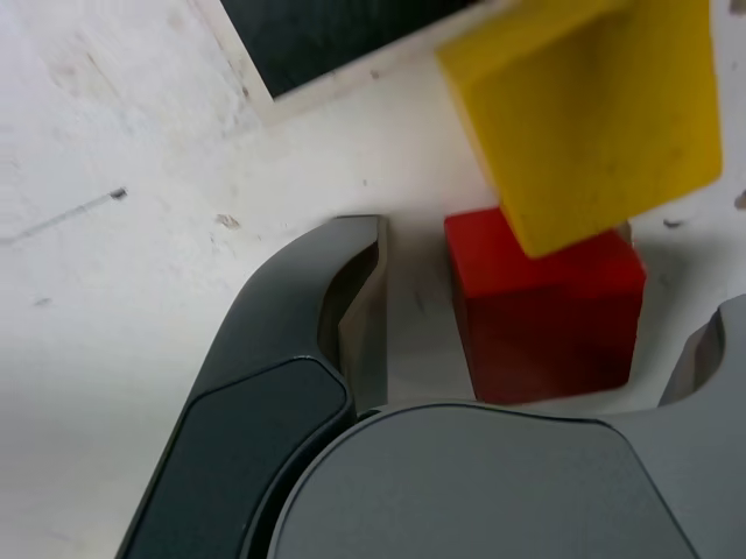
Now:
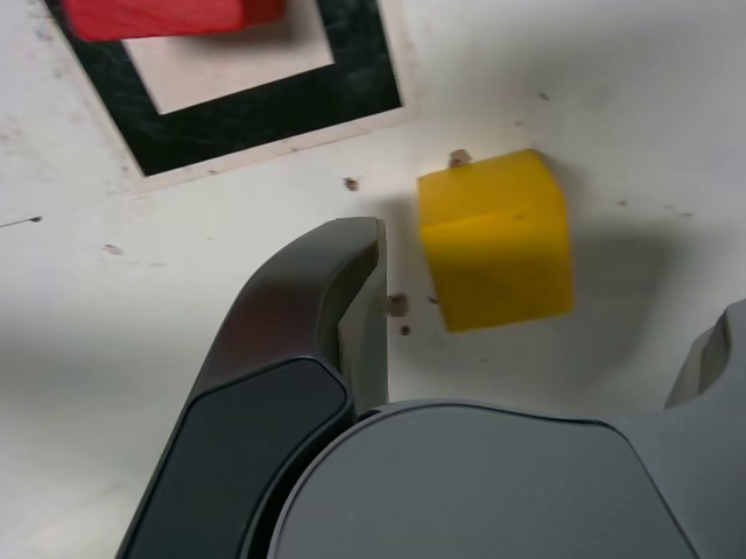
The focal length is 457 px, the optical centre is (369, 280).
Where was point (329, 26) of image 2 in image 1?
out of view
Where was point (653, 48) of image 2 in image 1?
out of view
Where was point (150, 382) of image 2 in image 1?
hidden
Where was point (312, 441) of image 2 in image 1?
on the gripper
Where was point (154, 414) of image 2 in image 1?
hidden
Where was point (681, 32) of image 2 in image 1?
out of view
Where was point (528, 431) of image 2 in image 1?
on the gripper
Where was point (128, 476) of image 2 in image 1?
hidden
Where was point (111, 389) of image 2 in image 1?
hidden
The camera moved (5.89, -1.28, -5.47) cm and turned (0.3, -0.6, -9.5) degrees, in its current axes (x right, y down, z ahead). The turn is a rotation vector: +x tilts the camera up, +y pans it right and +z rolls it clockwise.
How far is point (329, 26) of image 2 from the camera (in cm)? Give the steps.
Same point in image 1: out of view, so can't triangulate
Depth by eye: about 13.1 cm
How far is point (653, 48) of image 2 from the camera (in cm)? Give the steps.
Same point in image 1: out of view, so can't triangulate
Depth by eye: about 12.8 cm
